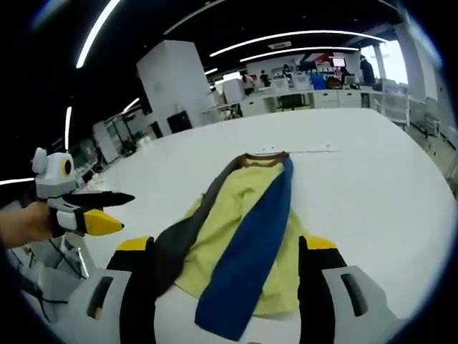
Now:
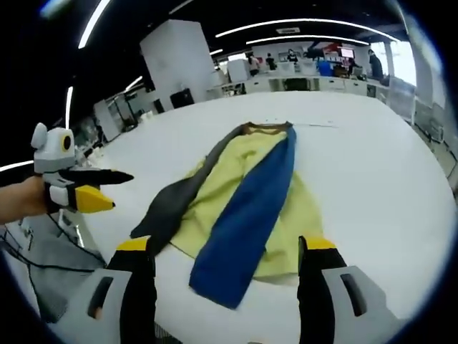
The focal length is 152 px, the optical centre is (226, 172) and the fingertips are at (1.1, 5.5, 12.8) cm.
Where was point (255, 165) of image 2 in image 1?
[253, 205]
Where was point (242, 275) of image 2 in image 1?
[243, 311]
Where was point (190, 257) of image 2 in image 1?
[194, 297]
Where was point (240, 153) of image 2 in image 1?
[238, 191]
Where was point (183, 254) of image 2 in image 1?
[187, 294]
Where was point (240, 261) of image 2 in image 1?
[240, 302]
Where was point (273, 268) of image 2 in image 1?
[270, 307]
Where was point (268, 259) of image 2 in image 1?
[265, 299]
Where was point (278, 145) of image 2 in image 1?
[275, 181]
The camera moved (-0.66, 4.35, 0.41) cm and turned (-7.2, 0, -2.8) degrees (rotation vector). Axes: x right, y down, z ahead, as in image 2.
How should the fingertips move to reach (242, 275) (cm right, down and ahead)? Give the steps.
Match in image 1: (243, 311)
Lens distortion: too large to triangulate
Estimated depth ≈ 15.0 cm
Right of the camera ≈ 1.9 cm
Down from the camera ≈ 12.3 cm
Offset = (right, down, depth) - fingertips = (1.9, 12.3, 15.0) - (1.1, 5.5, 12.8) = (0.8, 6.8, 2.2) cm
Would the fingertips close on that exact spot? no
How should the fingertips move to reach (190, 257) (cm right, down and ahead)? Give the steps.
Match in image 1: (194, 297)
Lens distortion: too large to triangulate
Estimated depth ≈ 19.0 cm
Right of the camera ≈ -5.1 cm
Down from the camera ≈ 12.3 cm
Offset = (right, down, depth) - fingertips = (-5.1, 12.3, 19.0) - (1.1, 5.5, 12.8) = (-6.2, 6.8, 6.2) cm
Would the fingertips close on that exact spot? no
